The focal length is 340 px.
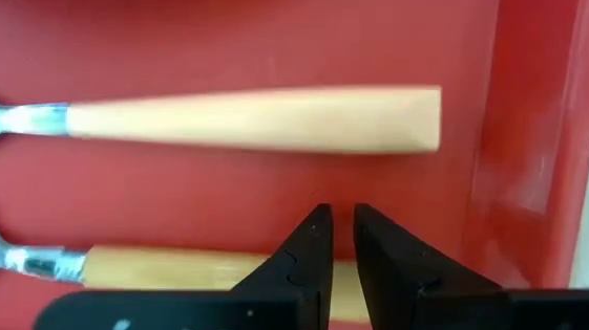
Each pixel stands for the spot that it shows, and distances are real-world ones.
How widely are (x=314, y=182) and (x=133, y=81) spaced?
0.07 metres

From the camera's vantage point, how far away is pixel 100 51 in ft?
0.41

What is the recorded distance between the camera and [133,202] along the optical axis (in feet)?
0.43

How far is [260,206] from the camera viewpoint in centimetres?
13.0

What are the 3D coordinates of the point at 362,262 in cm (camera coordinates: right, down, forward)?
(1.8, 2.6, 9.0)

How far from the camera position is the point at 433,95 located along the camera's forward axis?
0.357 ft

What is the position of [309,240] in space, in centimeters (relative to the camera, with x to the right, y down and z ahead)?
(0.3, 1.7, 7.8)

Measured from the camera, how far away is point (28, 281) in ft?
0.46

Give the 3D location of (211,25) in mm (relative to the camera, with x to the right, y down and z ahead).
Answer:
(-29, -49, 121)

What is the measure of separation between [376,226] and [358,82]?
0.178 ft

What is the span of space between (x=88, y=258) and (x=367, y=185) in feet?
0.36

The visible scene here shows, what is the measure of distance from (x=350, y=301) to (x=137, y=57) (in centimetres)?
11.3

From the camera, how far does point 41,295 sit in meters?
0.14

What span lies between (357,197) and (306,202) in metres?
0.02

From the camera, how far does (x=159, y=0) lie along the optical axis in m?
0.12

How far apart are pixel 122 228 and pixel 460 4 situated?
0.15 m

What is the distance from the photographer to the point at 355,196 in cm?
12.8

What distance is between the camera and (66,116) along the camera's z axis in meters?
0.12
